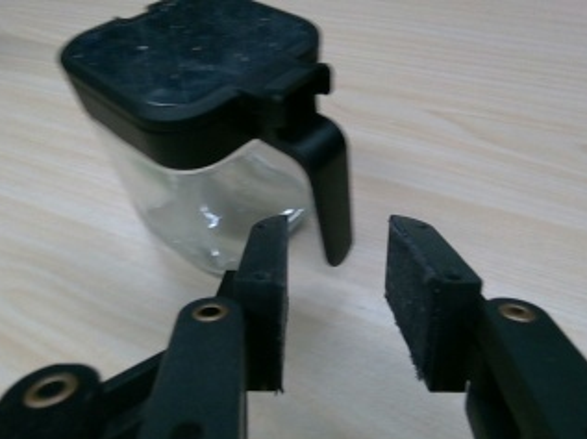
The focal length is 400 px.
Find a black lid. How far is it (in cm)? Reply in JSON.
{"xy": [189, 73], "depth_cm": 11.3}
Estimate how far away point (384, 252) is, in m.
0.185
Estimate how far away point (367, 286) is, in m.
0.174
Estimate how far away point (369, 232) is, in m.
0.192
